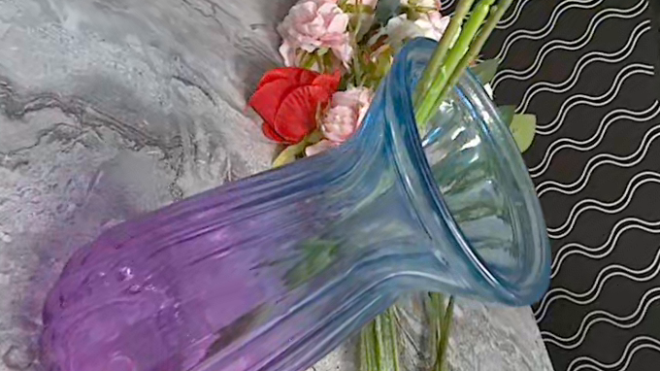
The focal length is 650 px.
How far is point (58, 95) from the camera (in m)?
0.366
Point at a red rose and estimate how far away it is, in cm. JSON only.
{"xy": [290, 98], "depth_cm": 50.2}
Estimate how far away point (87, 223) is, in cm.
34.7
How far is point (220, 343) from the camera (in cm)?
25.6
